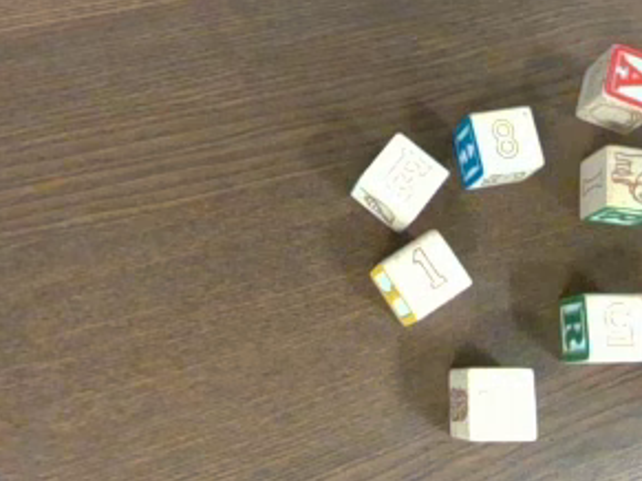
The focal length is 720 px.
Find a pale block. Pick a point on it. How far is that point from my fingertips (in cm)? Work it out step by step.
Where the fingertips would meet: at (341, 475), depth ≈ 9.5 cm
Pale block: at (490, 389), depth ≈ 30.8 cm
Forward = object depth - fingertip depth = 30.8 - 9.5 = 21.3 cm
Right of the fingertips ≈ 6.2 cm
Down from the fingertips ≈ 3.8 cm
Distance = √(forward² + right² + down²) = √(21.3² + 6.2² + 3.8²) = 22.5 cm
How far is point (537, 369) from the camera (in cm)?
34.3
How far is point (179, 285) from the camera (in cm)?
32.9
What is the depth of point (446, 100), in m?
0.37
